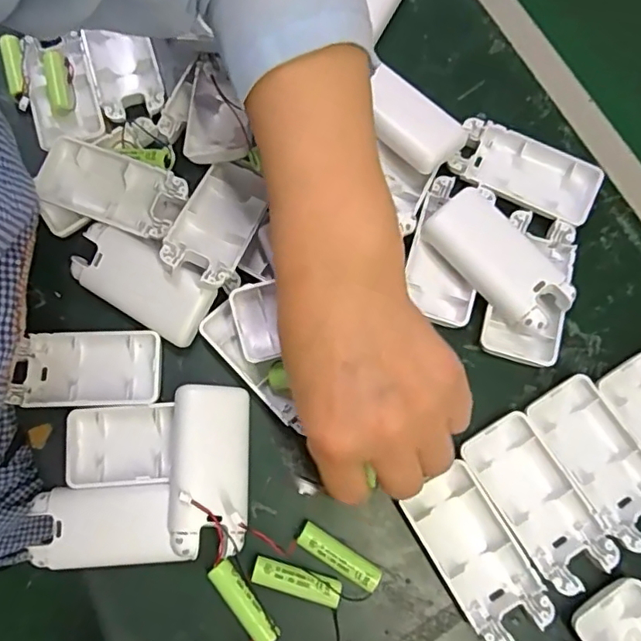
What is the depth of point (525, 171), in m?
0.37
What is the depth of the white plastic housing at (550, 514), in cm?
32.8
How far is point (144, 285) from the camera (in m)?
0.35
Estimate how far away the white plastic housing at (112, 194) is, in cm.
36.9
